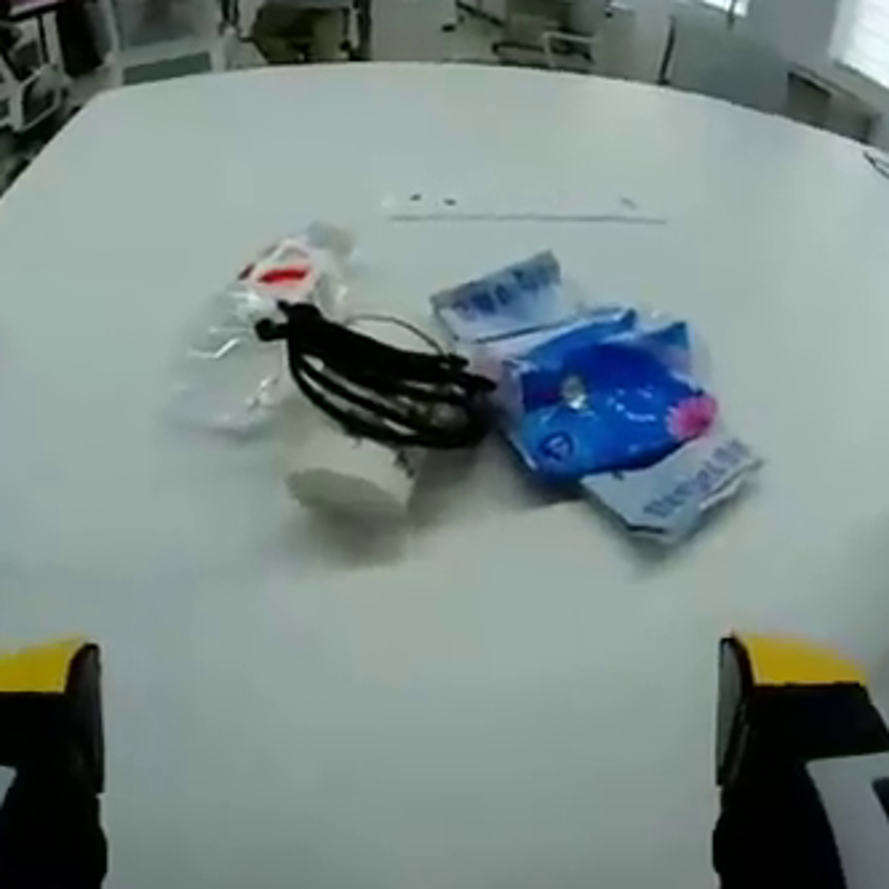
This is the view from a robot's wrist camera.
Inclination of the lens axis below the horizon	51 deg
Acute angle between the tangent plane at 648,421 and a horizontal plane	9 deg
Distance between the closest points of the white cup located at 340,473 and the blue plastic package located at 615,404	5 cm
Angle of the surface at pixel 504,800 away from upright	90 deg
